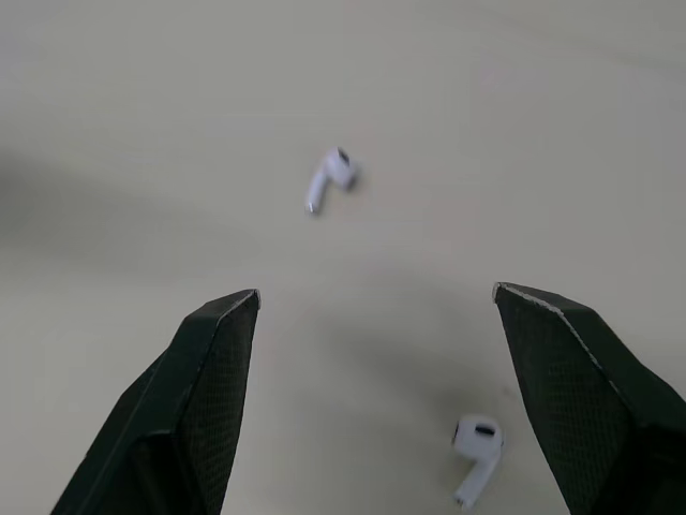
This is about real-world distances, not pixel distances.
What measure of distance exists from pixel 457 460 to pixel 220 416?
89mm

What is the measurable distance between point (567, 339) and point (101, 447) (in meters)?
0.074

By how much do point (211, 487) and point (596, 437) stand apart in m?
0.061

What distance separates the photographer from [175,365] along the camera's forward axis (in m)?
0.065

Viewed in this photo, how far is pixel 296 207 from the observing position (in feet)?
0.635

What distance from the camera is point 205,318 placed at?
0.076m

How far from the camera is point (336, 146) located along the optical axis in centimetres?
20.8

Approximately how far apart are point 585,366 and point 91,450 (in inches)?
2.96

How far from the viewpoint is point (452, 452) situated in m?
0.129

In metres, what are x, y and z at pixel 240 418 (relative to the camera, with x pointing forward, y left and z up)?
(0.084, 0.021, -0.033)

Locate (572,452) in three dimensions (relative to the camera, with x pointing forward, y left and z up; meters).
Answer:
(0.069, -0.038, -0.032)

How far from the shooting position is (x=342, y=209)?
0.193 metres

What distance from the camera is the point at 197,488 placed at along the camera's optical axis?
6.2cm

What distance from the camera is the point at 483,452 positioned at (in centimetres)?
13.1

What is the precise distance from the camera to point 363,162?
0.671 feet

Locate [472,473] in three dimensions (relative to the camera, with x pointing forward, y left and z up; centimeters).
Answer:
(13.0, -4.0, -6.8)
